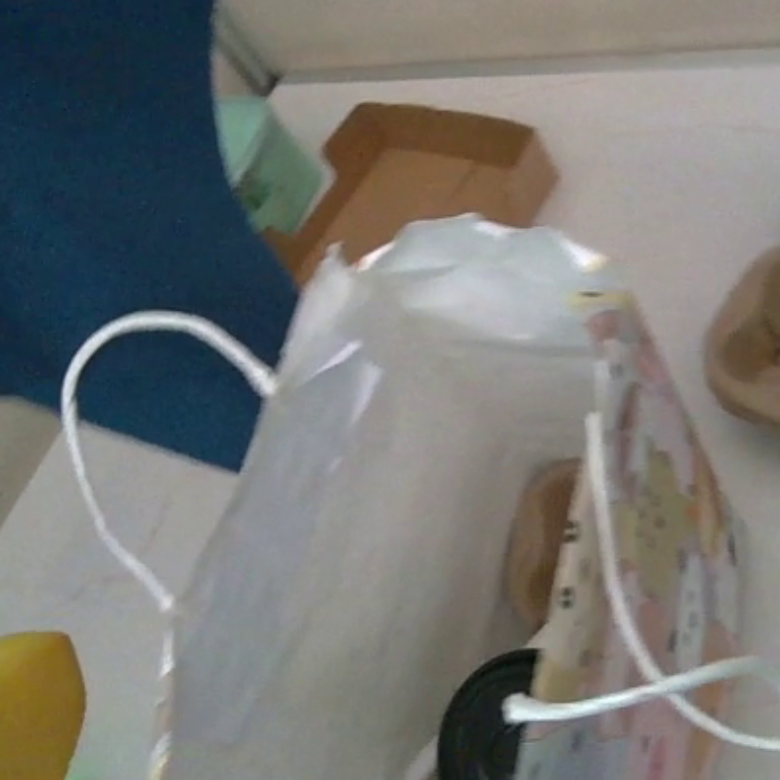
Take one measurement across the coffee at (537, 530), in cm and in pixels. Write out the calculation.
Actual size ≈ 8.8 cm
Opposite edges: (518, 615), (553, 461)
Apparent size = √((553 − 518)² + (615 − 461)²) = 158 px
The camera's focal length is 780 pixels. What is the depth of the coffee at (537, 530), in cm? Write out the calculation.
Depth = focal length × actual size ÷ apparent size = 780 × 8.8 ÷ 158 = 43.4 cm
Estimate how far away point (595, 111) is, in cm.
65.3
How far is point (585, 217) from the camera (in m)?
0.605
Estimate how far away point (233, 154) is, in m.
0.698
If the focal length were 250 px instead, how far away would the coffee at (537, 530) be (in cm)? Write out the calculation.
Depth = focal length × actual size ÷ apparent size = 250 × 8.8 ÷ 158 = 13.9 cm
